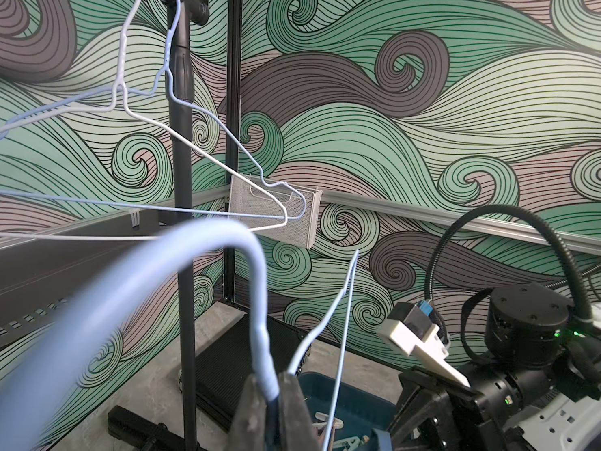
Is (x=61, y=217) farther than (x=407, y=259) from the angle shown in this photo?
No

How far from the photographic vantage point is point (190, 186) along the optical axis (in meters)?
0.336

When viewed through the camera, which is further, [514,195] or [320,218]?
[320,218]

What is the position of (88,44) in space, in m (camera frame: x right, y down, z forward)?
(-0.362, -0.289, 0.426)

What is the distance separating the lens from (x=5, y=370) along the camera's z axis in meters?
0.402

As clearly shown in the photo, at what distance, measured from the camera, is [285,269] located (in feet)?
3.042

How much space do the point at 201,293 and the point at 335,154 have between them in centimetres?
59.3

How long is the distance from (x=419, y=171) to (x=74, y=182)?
0.750 m

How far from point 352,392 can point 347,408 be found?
4.0 cm

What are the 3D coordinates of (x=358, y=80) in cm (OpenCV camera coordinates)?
(14.0, -33.6, 70.6)

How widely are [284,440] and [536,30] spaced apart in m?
0.794

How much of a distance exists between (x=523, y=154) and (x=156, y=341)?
0.984 meters

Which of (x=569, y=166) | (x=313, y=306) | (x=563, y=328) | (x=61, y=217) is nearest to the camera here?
(x=563, y=328)

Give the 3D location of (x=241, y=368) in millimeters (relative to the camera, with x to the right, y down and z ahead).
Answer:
(-143, 316, 628)

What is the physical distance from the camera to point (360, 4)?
0.662 m

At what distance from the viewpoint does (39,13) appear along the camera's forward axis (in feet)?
1.178

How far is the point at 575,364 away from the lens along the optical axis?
0.971 ft

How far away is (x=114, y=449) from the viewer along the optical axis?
0.486 meters

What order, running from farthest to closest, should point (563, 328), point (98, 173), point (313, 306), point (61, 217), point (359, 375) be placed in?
point (313, 306) > point (359, 375) > point (98, 173) > point (61, 217) > point (563, 328)

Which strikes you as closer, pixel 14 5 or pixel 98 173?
pixel 14 5

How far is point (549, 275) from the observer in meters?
0.689

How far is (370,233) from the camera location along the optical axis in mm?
799

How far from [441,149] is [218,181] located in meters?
0.610
